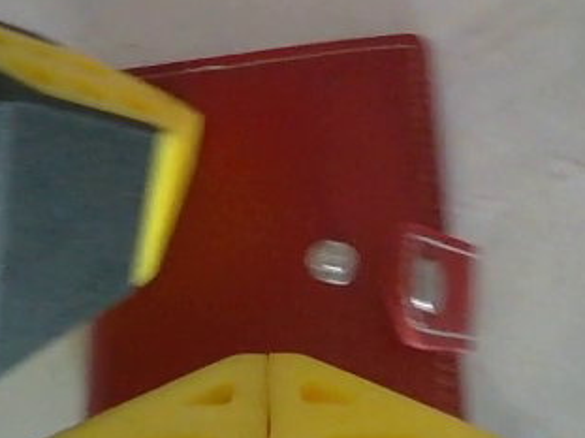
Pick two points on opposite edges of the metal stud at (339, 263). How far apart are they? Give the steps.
Physical span ≈ 1.2 cm
Opposite edges: (305, 263), (358, 263)
Span in the image = 358 − 305 = 53 px
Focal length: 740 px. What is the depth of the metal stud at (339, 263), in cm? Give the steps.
Depth = focal length × physical span ÷ span in the image = 740 × 1.2 ÷ 53 = 16.8 cm
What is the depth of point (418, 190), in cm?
17.2
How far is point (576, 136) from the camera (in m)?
0.169
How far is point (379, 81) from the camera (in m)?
0.181
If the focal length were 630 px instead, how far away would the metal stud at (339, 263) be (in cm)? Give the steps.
Depth = focal length × physical span ÷ span in the image = 630 × 1.2 ÷ 53 = 14.3 cm
